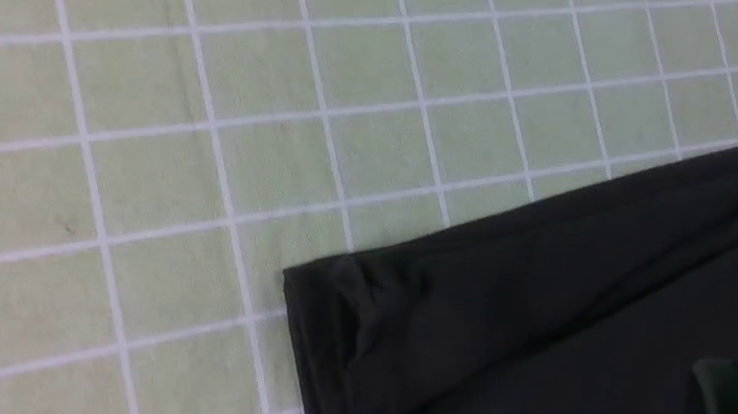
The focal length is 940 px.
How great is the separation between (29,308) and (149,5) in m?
0.124

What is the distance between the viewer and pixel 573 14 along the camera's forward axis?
465mm

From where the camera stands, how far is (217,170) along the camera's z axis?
0.385 meters

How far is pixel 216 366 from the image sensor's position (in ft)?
1.228

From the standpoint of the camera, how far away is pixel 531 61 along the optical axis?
0.451 meters

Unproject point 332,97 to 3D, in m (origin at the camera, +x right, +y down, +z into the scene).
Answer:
(-0.015, -0.047, 0.408)

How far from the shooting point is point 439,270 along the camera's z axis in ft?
1.274

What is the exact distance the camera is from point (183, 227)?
37.7cm

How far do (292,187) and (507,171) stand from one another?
10.4 cm

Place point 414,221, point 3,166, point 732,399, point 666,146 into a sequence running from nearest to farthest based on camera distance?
point 732,399, point 3,166, point 414,221, point 666,146

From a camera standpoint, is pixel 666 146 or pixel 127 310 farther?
pixel 666 146

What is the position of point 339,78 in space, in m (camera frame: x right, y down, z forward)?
(-0.012, -0.056, 0.411)

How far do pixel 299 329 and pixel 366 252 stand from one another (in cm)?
4.1

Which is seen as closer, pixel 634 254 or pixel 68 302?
pixel 68 302

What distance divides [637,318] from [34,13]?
0.891 ft

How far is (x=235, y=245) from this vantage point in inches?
15.10

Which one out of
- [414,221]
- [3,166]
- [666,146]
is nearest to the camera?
[3,166]

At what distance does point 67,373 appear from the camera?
35.5 cm

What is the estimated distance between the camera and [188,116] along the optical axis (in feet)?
1.261

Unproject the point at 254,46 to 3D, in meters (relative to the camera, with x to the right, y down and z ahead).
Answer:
(-0.047, -0.067, 0.399)

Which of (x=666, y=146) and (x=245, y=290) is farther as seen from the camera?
(x=666, y=146)

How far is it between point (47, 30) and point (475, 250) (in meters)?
0.188

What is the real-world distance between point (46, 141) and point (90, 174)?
1.9cm
